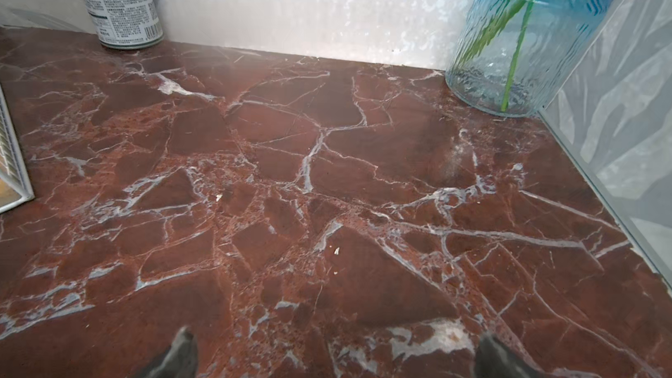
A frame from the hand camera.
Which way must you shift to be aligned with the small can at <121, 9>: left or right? Left.
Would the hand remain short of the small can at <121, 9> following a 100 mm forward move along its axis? Yes.
